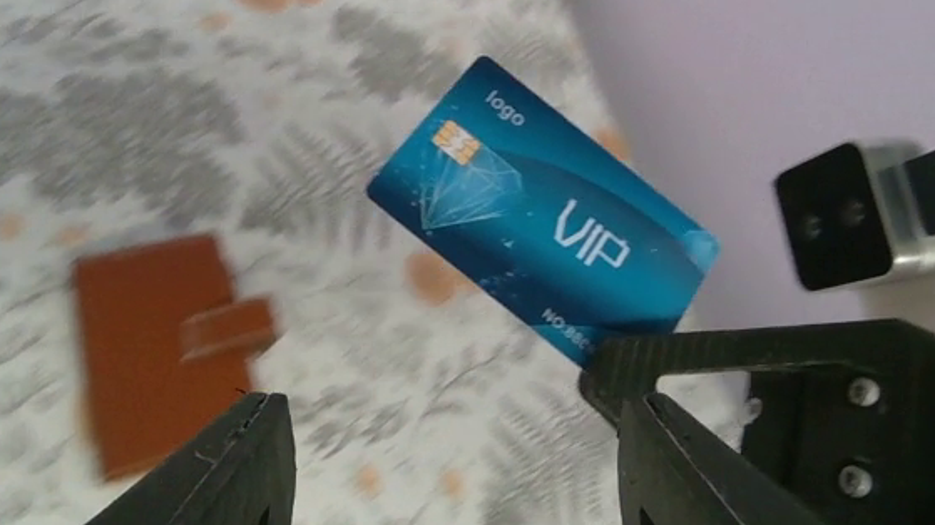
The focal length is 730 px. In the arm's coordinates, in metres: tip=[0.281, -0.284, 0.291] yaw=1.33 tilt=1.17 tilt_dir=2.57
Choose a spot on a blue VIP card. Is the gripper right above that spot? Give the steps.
Blue VIP card: at (541, 209)
Going straight down, the gripper lands: below the image
Error right in the image ≈ 0.055 m
Error up in the image ≈ 0.074 m
Image right, in the arm's axes = (cos(yaw), sin(yaw)) = (cos(1.33), sin(1.33)) = (0.238, 0.971)
Image up, in the arm's axes = (-sin(yaw), cos(yaw)) = (-0.971, 0.238)
Move = error right * image right + error up * image up = 0.055 * (0.238, 0.971) + 0.074 * (-0.971, 0.238) = (-0.059, 0.071) m
Goal = tip + move = (0.281, -0.284) + (-0.059, 0.071) = (0.222, -0.213) m
Distance to move = sqrt((-0.059)^2 + 0.071^2) = 0.092 m
Lined up (within 0.02 m)? 0.092 >= 0.02, so no
